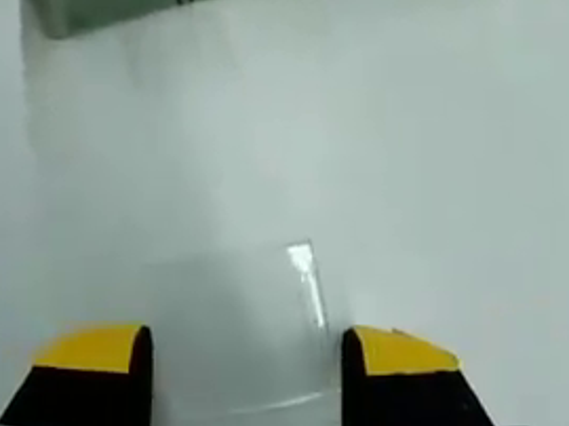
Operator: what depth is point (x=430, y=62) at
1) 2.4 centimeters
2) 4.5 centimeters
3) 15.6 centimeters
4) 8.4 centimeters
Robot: 3
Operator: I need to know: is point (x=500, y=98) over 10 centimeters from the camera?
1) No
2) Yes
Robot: 2
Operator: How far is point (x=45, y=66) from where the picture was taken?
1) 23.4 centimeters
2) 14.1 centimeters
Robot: 2
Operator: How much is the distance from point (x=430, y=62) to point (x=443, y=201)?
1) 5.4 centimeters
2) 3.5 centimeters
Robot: 1
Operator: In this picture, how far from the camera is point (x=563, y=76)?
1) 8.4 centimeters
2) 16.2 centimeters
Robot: 2
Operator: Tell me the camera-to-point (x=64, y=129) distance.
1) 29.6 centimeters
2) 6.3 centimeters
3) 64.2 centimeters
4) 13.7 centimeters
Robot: 4
